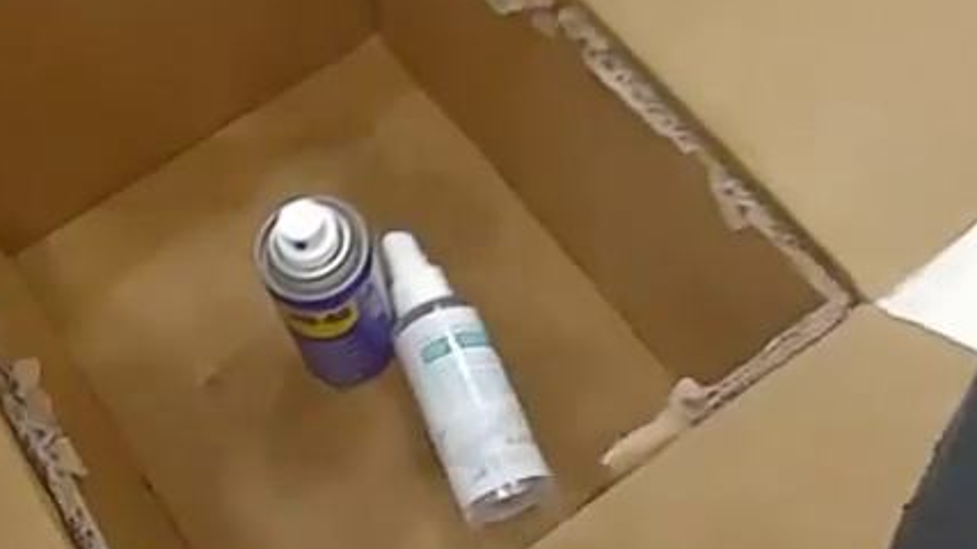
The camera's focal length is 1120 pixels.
The distance of the can at pixel (319,291) from the bottle at pixel (461,383) is about 7.6 centimeters.
The span of the can from edge to edge is 4.2 centimeters.
The distance from the camera to the bottle is 45.5 centimeters.
